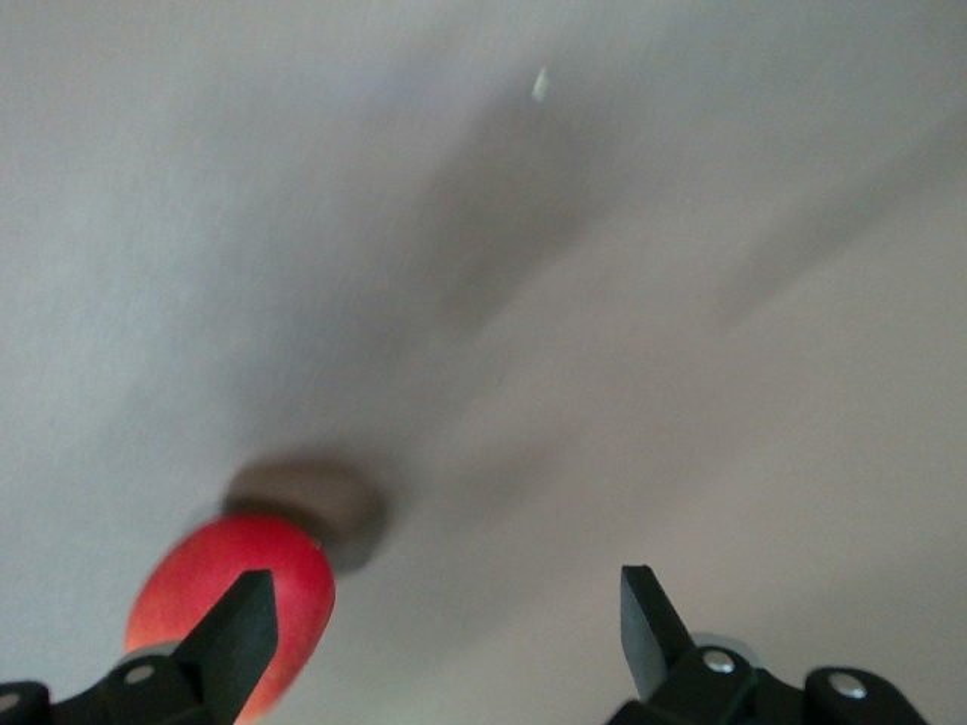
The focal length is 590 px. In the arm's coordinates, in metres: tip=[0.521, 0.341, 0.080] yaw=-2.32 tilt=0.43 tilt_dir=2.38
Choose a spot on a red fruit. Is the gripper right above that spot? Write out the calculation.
Red fruit: at (284, 562)
Spot straight below the gripper: (458, 406)
Error right in the picture: about -0.069 m
Error up in the picture: about -0.051 m
Picture right, in the arm's axes = (cos(yaw), sin(yaw)) = (cos(-2.32), sin(-2.32)) = (-0.681, -0.732)
Picture up, in the arm's axes = (-sin(yaw), cos(yaw)) = (0.732, -0.681)
Move = error right * picture right + error up * picture up = -0.069 * (-0.681, -0.732) + (-0.051) * (0.732, -0.681) = (0.010, 0.085) m
Goal = tip + move = (0.521, 0.341) + (0.010, 0.085) = (0.531, 0.426) m
Distance to move = sqrt(0.010^2 + 0.085^2) = 0.086 m
Lined up (within 0.02 m)? 0.086 >= 0.02, so no
